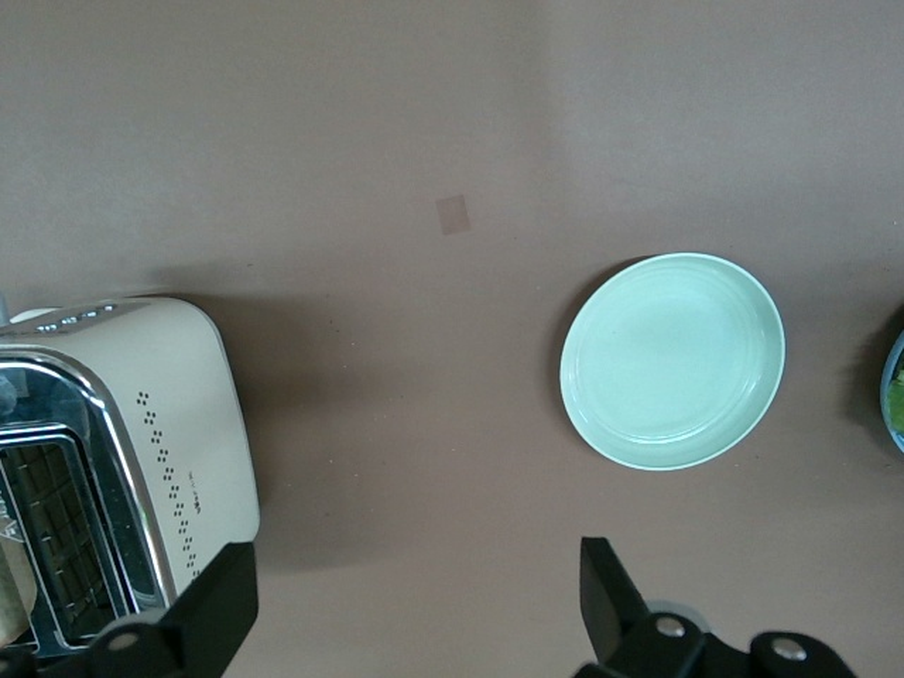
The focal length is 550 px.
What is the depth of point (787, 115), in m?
0.44
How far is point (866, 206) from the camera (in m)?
0.47
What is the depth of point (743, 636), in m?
0.58
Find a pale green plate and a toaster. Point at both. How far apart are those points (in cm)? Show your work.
Pale green plate: pixel (673, 353), depth: about 48.9 cm
Toaster: pixel (127, 483), depth: about 31.5 cm
Difference across the image: about 39.2 cm
Depth difference = 48.9 - 31.5 = 17.4 cm
Total distance = sqrt(difference across the image^2 + depth difference^2) = sqrt(39.2^2 + 17.4^2) = 42.9 cm
